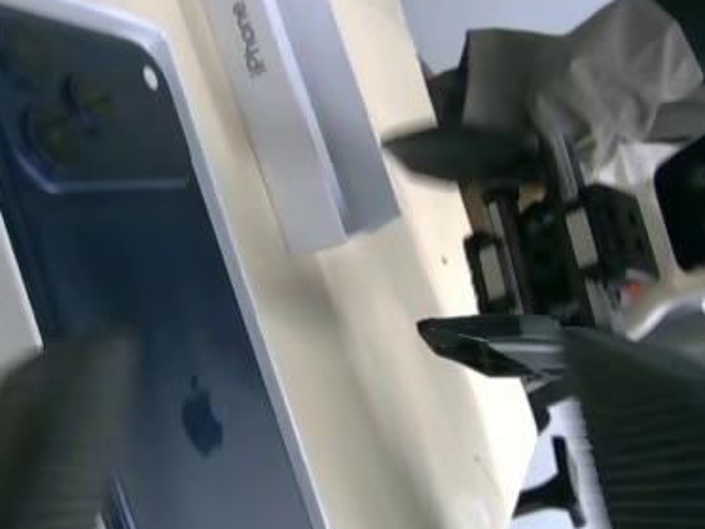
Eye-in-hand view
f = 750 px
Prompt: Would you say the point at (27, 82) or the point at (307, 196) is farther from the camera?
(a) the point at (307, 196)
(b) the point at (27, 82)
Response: (a) the point at (307, 196)

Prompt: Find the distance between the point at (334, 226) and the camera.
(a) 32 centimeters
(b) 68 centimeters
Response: (a) 32 centimeters

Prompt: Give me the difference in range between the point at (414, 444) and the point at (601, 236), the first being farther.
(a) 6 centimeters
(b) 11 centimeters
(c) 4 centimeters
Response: (b) 11 centimeters

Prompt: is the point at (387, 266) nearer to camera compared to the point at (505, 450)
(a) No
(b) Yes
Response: (b) Yes

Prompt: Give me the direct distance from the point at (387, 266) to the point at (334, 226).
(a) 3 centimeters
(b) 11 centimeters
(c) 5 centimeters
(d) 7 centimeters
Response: (b) 11 centimeters

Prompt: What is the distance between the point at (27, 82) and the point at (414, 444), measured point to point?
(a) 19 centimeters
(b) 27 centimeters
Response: (b) 27 centimeters

